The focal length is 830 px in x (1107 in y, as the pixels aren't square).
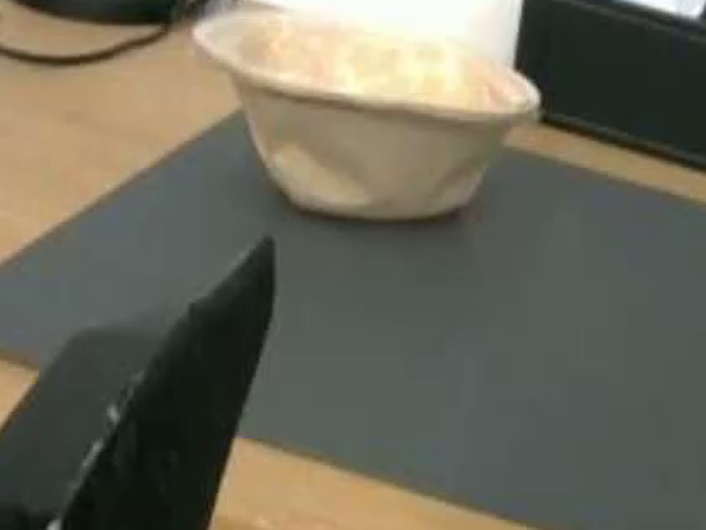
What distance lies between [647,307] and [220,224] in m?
0.250

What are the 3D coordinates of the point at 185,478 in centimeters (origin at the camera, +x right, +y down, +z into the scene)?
(-2.1, 2.0, 11.0)

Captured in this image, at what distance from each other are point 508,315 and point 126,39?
447 millimetres

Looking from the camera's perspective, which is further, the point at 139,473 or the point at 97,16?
the point at 97,16

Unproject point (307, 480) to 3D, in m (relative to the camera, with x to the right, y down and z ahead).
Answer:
(-0.016, 0.063, 0.327)

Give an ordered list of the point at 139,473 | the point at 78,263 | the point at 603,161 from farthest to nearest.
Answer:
the point at 603,161 > the point at 78,263 > the point at 139,473

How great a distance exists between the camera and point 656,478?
343 millimetres

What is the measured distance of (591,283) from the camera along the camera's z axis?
1.585 ft

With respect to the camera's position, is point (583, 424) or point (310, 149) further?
point (310, 149)

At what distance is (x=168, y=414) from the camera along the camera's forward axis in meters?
0.106

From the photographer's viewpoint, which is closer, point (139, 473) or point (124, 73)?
point (139, 473)

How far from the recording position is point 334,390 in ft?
1.226

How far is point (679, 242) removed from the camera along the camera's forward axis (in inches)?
21.79

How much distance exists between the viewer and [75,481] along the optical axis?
0.292 ft

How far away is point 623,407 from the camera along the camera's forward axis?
1.257 ft

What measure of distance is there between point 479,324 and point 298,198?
0.134m

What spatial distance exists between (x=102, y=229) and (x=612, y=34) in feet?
1.469

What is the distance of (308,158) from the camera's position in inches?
19.28

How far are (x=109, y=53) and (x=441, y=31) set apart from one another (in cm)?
35.5

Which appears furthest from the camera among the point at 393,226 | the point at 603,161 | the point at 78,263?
the point at 603,161

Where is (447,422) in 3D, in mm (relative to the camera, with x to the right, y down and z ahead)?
(42, 52, 362)

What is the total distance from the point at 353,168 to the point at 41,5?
0.416 m

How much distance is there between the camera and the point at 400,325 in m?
0.424
